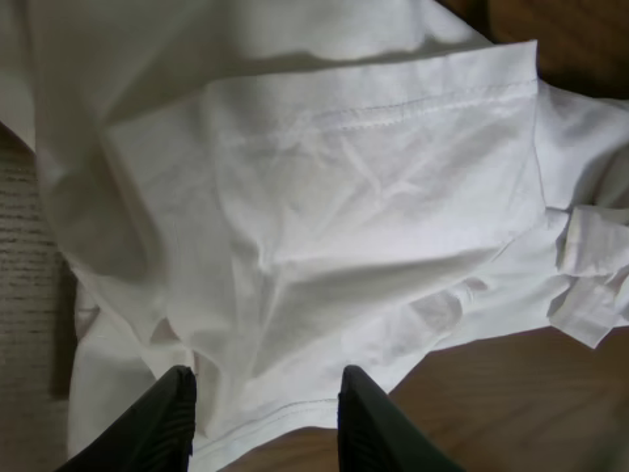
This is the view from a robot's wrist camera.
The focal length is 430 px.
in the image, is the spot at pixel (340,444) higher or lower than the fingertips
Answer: lower
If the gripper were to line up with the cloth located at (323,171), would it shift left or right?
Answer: right
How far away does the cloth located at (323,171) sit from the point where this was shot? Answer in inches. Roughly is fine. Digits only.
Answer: 6
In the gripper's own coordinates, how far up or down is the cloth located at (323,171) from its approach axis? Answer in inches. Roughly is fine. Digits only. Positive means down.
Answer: -1
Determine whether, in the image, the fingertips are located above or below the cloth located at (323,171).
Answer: below
